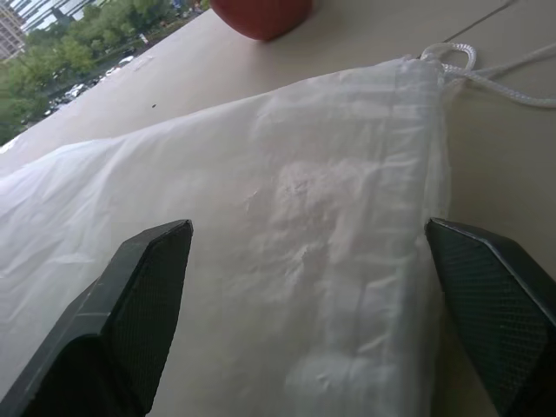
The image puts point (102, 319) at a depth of 5.7cm.
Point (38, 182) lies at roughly 20.1cm from the camera.
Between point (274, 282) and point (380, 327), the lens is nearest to point (380, 327).
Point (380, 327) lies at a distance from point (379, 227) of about 2.9cm.
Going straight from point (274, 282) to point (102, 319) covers 5.6cm.
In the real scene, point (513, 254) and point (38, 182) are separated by 23.2cm, point to point.
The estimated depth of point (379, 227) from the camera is 10.1cm.
